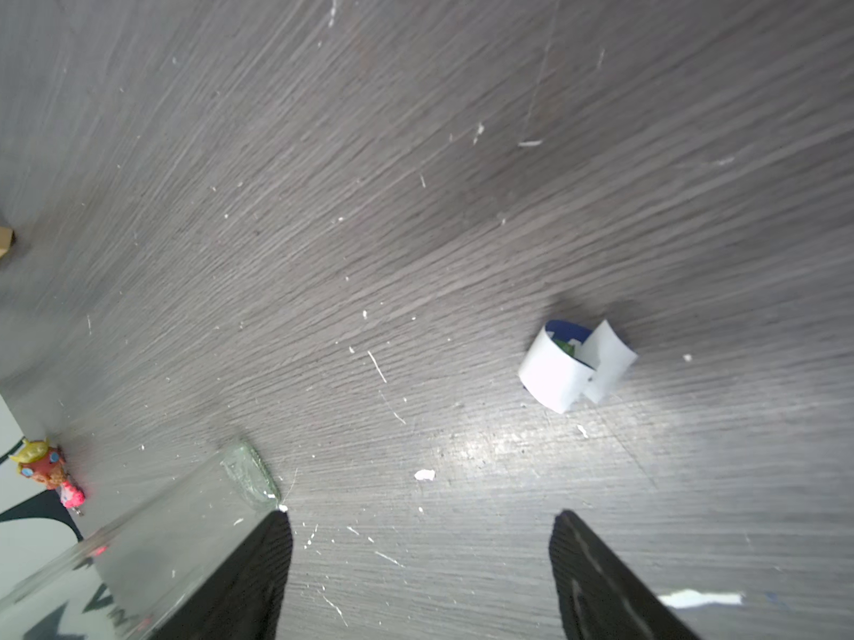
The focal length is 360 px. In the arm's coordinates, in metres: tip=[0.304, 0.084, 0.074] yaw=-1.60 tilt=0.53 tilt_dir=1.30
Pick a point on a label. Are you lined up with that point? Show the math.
Label: pixel (577, 366)
Going straight down, the gripper lands at: (508, 408)
Error right in the image ≈ 0.024 m
Error up in the image ≈ 0.029 m
Image right, in the arm's axes = (cos(yaw), sin(yaw)) = (cos(-1.60), sin(-1.60)) = (-0.029, -1.000)
Image up, in the arm's axes = (-sin(yaw), cos(yaw)) = (1.000, -0.029)
Move = error right × image right + error up × image up = 0.024 × (-0.029, -1.000) + 0.029 × (1.000, -0.029) = (0.028, -0.025) m
Goal = tip + move = (0.304, 0.084) + (0.028, -0.025) = (0.332, 0.059) m
Length of the move = √(0.028² + (-0.025)²) = 0.038 m
Lined up (within 0.02 m)? 0.038 ≥ 0.02, so no
